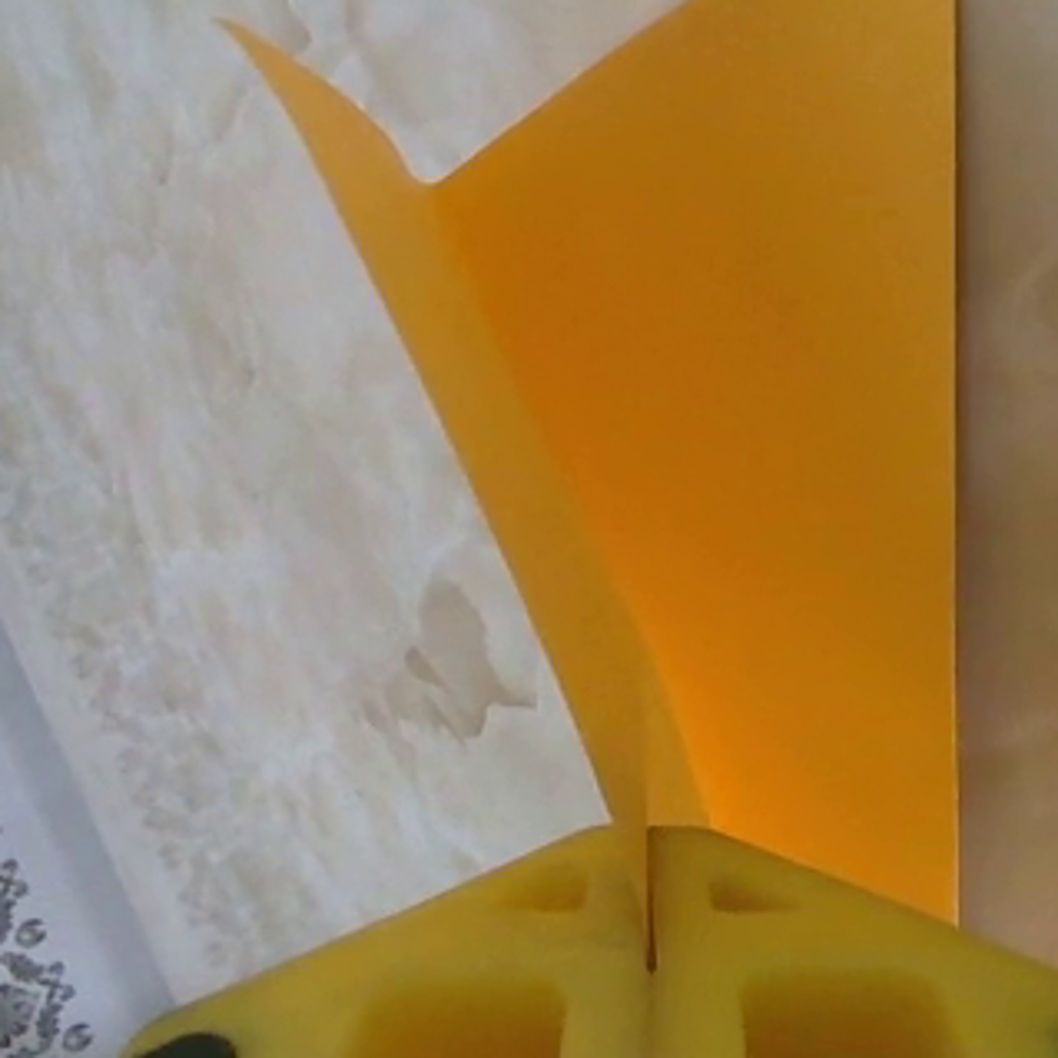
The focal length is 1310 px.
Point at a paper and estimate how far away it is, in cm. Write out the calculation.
Position in the image: (674, 306)
Edges: (630, 40), (954, 907)
Span in the image = √((954 - 630)² + (907 - 40)²) = 926 px
Actual span ≈ 10.1 cm
Depth = focal length × actual span / span in the image = 1310 × 10.1 / 926 = 14.3 cm
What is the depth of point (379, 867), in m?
0.309
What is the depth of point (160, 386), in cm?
31.3
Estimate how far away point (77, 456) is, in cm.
40.7
